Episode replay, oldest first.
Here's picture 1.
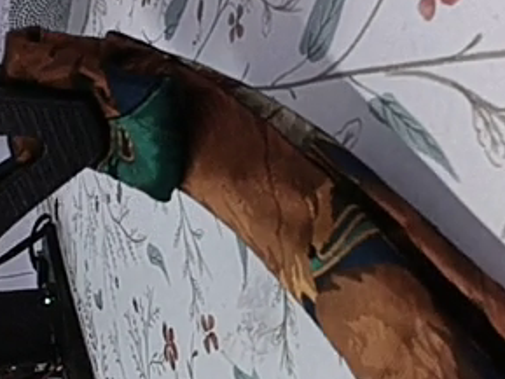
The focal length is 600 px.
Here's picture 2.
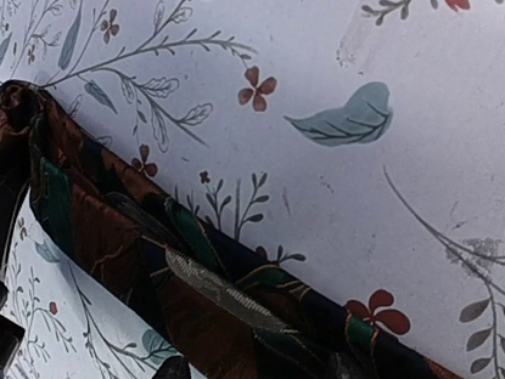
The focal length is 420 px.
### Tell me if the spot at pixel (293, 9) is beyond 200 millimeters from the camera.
No.

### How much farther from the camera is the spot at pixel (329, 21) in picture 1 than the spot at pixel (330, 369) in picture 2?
45 millimeters.

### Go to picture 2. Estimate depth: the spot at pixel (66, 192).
144 millimeters.

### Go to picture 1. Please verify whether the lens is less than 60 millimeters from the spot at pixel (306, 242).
No.

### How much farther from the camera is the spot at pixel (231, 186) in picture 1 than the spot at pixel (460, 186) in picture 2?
56 millimeters.

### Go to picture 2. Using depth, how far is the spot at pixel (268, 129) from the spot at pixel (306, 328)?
54 millimeters.

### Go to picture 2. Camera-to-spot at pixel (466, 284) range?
81 millimeters.

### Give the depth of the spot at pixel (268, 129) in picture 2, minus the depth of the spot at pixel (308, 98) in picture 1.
-35 millimeters.

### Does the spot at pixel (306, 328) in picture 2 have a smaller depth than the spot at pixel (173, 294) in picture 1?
Yes.

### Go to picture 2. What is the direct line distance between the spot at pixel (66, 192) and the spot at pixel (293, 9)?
103 millimeters.

